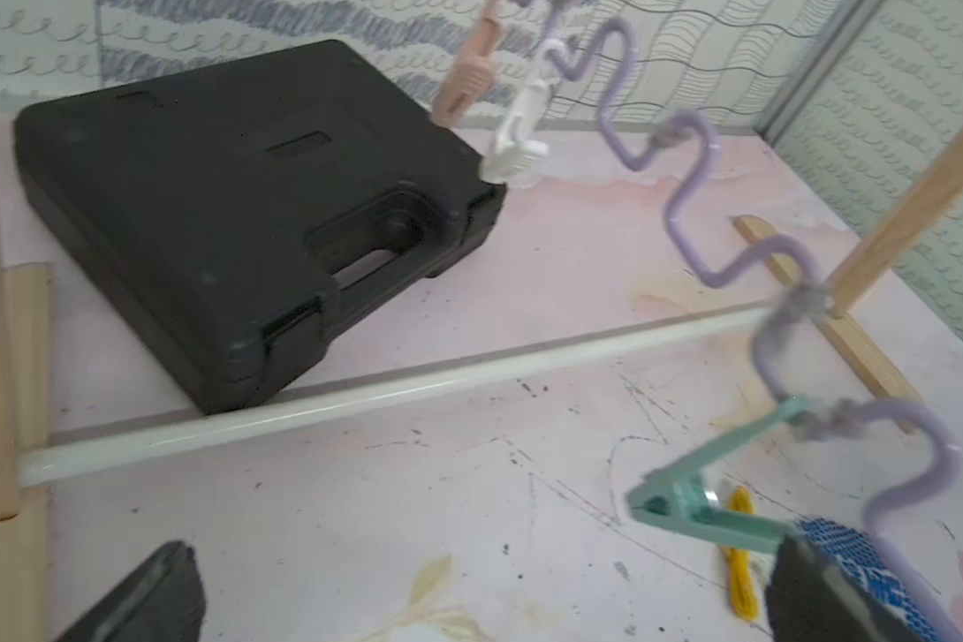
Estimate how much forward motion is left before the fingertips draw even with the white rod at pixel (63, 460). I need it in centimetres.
11.6 centimetres
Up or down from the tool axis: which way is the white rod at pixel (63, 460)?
down
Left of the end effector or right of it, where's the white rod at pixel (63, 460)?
left
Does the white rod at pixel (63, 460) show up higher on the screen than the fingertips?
yes
